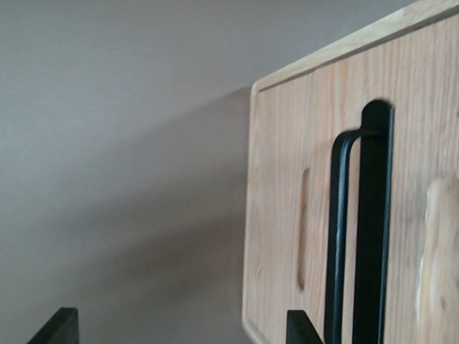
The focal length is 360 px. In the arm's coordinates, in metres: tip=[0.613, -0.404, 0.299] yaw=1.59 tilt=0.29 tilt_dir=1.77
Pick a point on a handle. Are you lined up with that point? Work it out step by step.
Handle: at (374, 132)
Where the gripper would land: (130, 201)
Offset right in the image ≈ 0.141 m
Offset up in the image ≈ 0.075 m
Image right, in the arm's axes = (cos(yaw), sin(yaw)) = (cos(1.59), sin(1.59)) = (-0.019, 1.000)
Image up, in the arm's axes = (-sin(yaw), cos(yaw)) = (-1.000, -0.019)
Move = offset right × image right + offset up × image up = 0.141 × (-0.019, 1.000) + 0.075 × (-1.000, -0.019) = (-0.078, 0.140) m
New position = tip + move = (0.613, -0.404) + (-0.078, 0.140) = (0.535, -0.264) m
Length of the move = √((-0.078)² + 0.140²) = 0.160 m
Lined up (within 0.02 m)? 0.160 ≥ 0.02, so no
